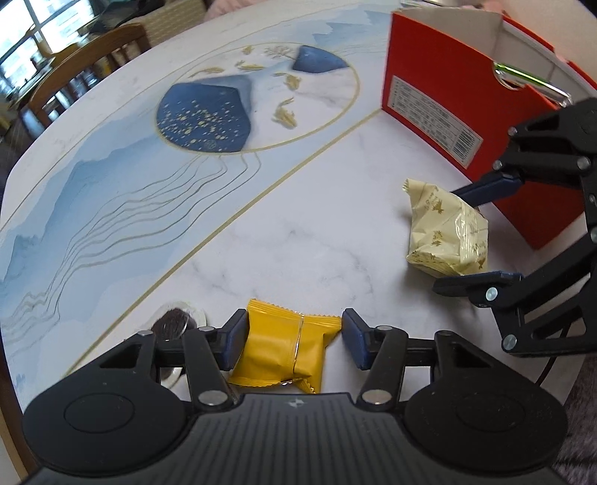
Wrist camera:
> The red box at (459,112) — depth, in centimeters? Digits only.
17.3
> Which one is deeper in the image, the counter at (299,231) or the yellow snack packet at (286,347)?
counter
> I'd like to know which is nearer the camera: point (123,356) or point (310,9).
point (123,356)
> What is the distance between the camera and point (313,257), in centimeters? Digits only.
18.8
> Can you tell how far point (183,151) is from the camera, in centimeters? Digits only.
24.5
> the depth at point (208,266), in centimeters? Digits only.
19.2
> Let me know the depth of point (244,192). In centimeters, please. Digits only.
21.6
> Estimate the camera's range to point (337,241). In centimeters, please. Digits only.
19.2
